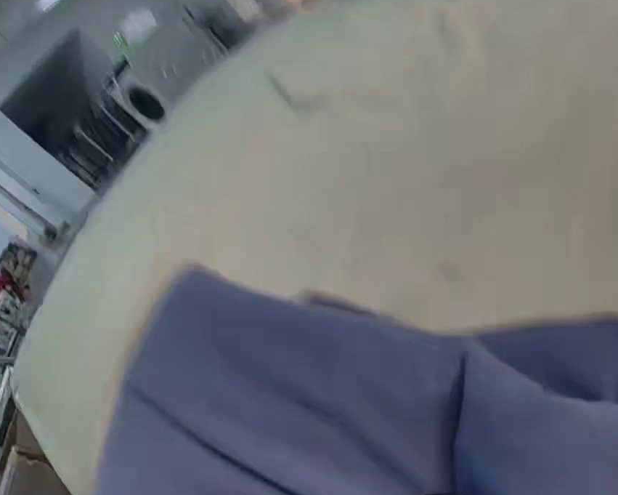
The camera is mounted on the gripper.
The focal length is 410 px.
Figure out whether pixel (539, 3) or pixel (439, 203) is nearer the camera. Pixel (439, 203).
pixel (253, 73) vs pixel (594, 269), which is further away Pixel (253, 73).
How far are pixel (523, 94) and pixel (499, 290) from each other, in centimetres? About 12.3 cm.
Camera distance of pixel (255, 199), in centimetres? About 29.7 cm.
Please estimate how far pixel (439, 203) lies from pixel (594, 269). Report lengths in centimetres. About 7.7 cm.
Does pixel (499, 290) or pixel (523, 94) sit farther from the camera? Pixel (523, 94).
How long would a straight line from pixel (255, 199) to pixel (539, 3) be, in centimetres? About 25.9 cm.
